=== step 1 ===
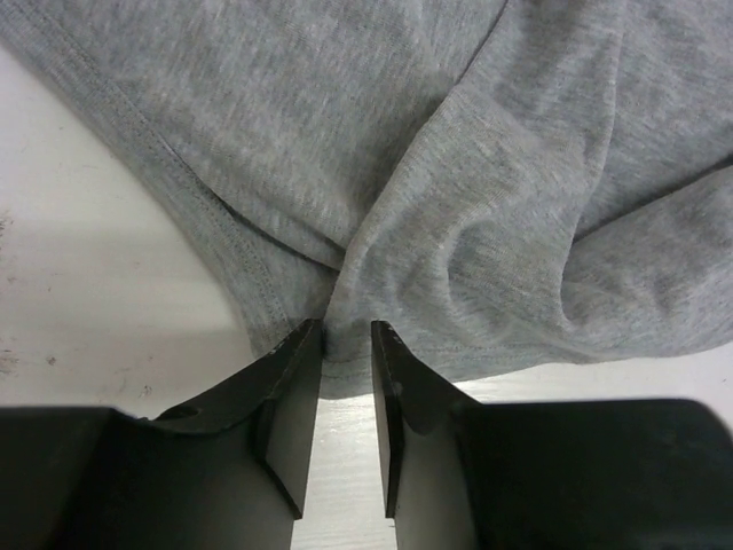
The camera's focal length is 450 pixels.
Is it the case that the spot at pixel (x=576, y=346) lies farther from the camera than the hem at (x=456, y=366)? No
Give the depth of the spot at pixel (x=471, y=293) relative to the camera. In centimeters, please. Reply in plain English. 15.0 centimetres, roughly.
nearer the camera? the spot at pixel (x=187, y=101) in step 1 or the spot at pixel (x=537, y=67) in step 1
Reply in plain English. The spot at pixel (x=187, y=101) in step 1 is closer.
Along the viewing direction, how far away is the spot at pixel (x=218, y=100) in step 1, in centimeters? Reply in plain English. 14.5 centimetres, roughly.
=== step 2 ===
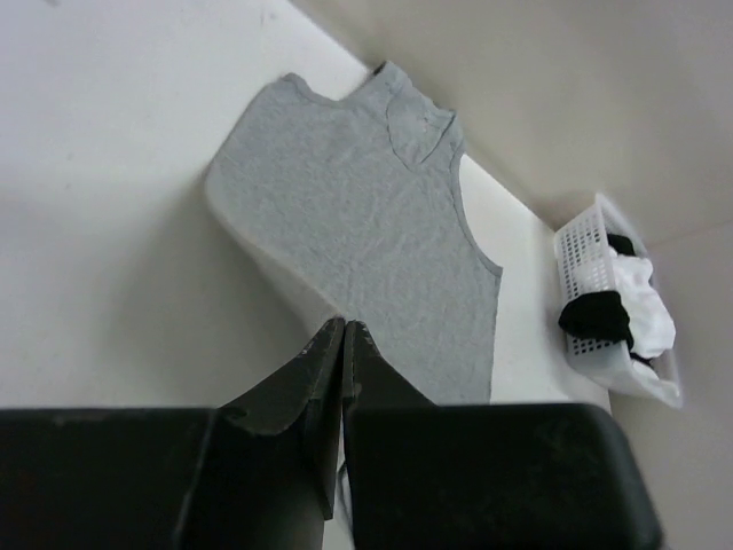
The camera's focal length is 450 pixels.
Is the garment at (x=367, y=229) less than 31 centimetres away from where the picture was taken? No
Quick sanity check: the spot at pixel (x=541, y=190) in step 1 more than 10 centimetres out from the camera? Yes
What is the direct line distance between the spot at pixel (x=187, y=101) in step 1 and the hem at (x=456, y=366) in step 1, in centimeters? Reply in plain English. 13.5 centimetres or so.
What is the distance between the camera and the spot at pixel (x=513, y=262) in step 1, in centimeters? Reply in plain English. Estimated at 14.6 centimetres.
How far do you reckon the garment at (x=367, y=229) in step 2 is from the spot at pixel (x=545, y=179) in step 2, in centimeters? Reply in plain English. 45.3 centimetres
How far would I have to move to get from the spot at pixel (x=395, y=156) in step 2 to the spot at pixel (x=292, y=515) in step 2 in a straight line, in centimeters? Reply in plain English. It comes to 56.5 centimetres.
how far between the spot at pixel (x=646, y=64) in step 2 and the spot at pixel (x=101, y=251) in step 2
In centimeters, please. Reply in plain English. 67.7 centimetres
